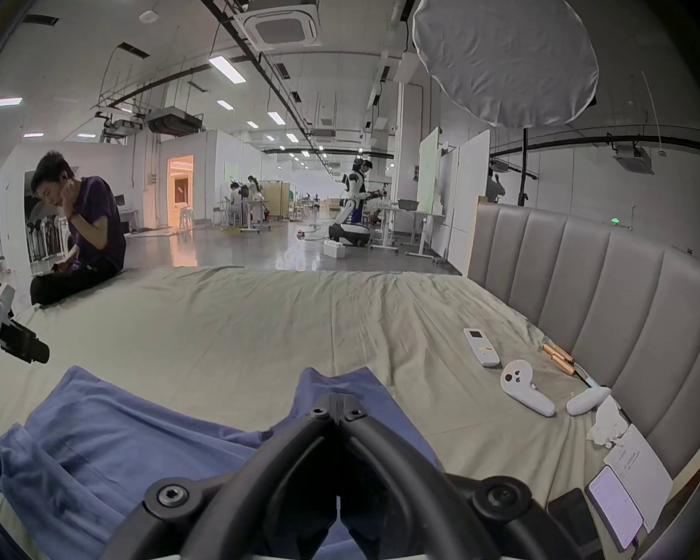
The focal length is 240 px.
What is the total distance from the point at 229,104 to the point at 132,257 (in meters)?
5.44

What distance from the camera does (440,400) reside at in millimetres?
343

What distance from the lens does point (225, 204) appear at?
6.00m

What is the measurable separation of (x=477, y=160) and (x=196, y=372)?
121.87 inches

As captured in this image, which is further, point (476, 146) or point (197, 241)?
point (197, 241)

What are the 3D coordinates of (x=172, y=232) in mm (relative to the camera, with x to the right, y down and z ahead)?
(-4457, -1271, 4909)

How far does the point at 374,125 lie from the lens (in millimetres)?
6342

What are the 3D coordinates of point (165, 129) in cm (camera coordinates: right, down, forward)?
(-504.0, -433.4, 448.5)

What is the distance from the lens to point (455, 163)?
3.08 m

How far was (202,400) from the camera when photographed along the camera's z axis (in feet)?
0.95

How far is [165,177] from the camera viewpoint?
5.50 meters

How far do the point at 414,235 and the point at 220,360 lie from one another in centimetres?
499.2

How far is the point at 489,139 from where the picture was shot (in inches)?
78.99

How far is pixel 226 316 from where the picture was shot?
545 mm

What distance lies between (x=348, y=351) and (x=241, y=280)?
52.7cm

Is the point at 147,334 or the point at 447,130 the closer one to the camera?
the point at 147,334

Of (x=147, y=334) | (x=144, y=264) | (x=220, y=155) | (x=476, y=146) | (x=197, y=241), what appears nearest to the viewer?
(x=147, y=334)

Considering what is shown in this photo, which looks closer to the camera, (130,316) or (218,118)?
(130,316)

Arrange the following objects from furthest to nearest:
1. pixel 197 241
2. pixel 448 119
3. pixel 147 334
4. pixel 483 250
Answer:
pixel 448 119 > pixel 197 241 > pixel 483 250 > pixel 147 334

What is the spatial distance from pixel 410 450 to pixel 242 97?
815.1 cm

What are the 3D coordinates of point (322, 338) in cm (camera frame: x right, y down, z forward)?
(-5.9, 12.5, 50.0)

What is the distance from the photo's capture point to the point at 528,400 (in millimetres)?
310

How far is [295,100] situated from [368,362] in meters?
8.32
